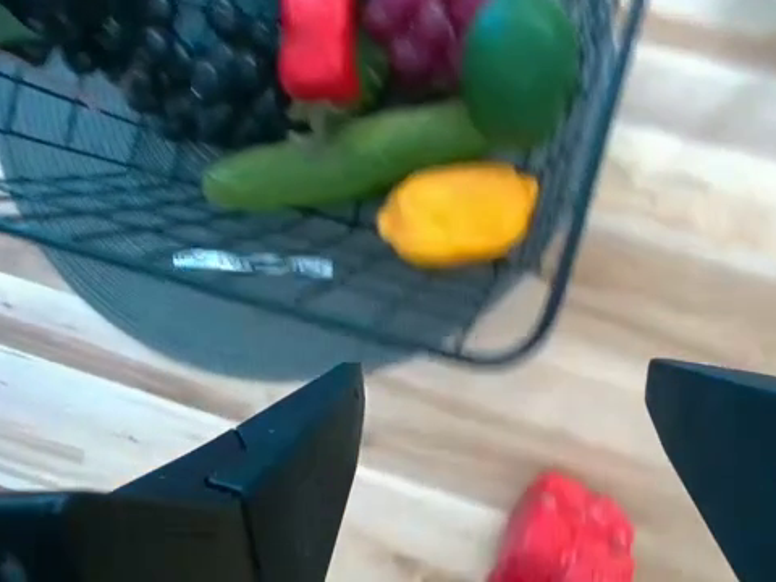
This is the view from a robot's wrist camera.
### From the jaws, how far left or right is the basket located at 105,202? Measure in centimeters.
left: 22.4 cm

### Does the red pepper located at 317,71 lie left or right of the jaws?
left

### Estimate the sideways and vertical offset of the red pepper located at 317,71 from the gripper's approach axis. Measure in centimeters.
left: 7.1 cm, up: 6.6 cm

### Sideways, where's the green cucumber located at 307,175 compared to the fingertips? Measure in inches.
left: 3.4 in

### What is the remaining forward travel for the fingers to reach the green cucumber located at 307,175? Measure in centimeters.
about 16.9 cm

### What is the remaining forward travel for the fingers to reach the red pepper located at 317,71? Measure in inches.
about 5.7 in

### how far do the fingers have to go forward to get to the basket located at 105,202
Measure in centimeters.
about 21.5 cm

